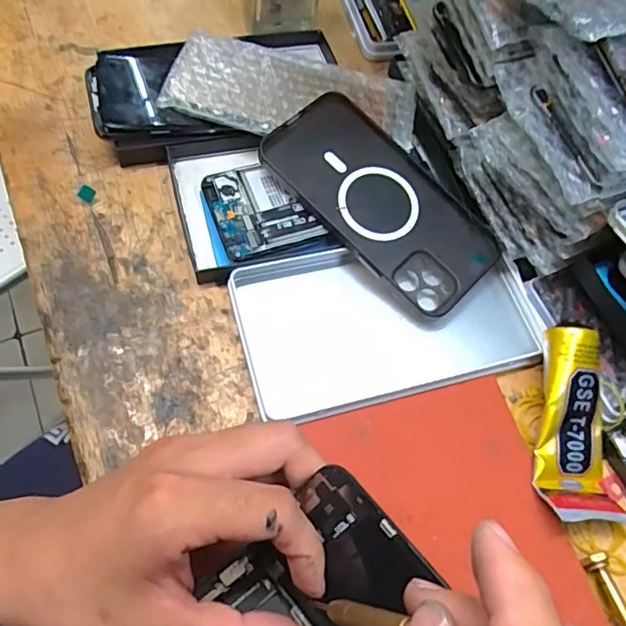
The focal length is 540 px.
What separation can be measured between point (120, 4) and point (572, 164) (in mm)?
377

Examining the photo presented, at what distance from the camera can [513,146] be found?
319 millimetres

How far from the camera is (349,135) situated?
369 millimetres

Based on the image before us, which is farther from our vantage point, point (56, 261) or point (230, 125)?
point (230, 125)

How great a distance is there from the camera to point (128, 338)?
0.321m

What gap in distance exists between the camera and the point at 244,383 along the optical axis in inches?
12.48

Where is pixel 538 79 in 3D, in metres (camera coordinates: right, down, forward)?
(0.124, -0.128, 0.297)

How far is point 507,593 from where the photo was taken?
129mm

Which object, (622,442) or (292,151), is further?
(292,151)

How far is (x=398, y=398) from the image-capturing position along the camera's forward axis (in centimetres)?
31.4

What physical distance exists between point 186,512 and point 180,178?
25.2 cm

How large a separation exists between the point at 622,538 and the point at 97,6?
529 mm

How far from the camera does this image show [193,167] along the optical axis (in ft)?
1.271

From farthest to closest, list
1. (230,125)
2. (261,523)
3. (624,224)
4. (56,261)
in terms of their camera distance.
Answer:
1. (230,125)
2. (56,261)
3. (624,224)
4. (261,523)

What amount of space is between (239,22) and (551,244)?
12.12 inches

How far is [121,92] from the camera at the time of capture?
36.7 centimetres

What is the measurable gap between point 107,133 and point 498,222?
0.860 feet

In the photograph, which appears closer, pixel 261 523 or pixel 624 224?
pixel 261 523

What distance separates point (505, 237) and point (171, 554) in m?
0.265

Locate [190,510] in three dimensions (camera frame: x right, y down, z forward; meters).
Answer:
(-0.046, 0.074, 0.204)

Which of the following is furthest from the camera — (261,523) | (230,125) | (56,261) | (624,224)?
(230,125)

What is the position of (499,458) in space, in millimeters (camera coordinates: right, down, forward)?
(106, 83, 308)

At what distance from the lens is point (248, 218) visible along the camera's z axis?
1.147 ft
